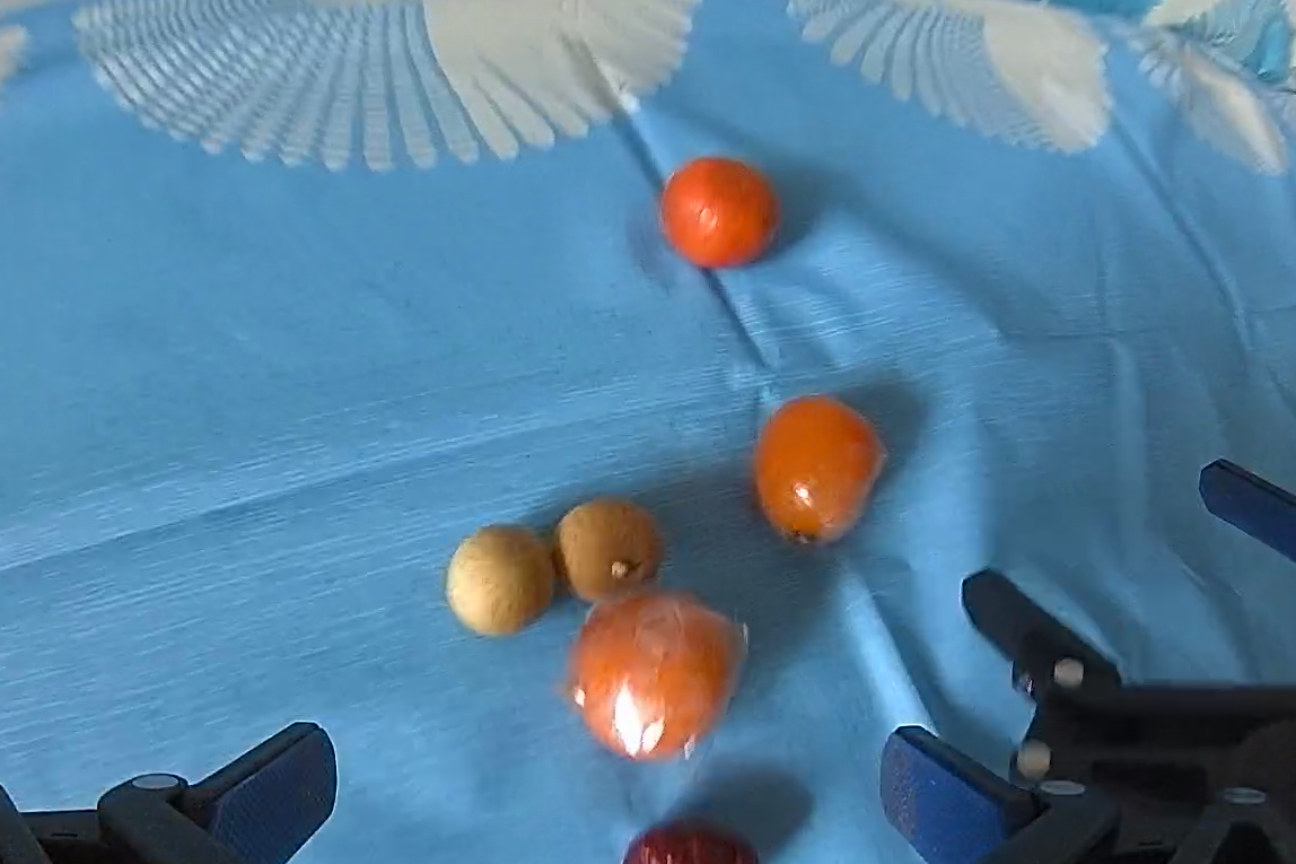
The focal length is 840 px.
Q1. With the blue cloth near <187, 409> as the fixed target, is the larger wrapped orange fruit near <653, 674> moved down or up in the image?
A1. up

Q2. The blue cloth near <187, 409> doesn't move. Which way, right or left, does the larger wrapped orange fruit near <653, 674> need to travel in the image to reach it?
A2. left

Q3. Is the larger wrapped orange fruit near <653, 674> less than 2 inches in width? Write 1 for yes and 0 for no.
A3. 1

